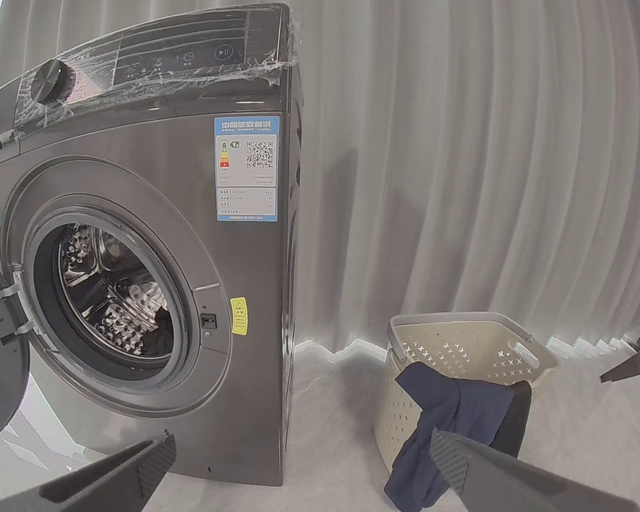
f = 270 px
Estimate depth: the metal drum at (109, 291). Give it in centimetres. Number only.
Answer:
61.9
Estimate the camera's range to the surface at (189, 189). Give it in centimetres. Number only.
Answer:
28.0
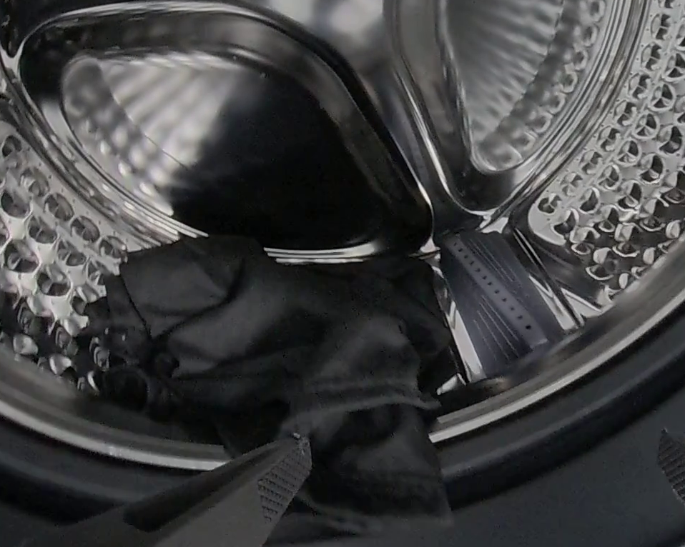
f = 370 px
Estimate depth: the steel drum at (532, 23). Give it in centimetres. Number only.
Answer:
23.0
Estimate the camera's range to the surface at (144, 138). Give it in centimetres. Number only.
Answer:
27.1
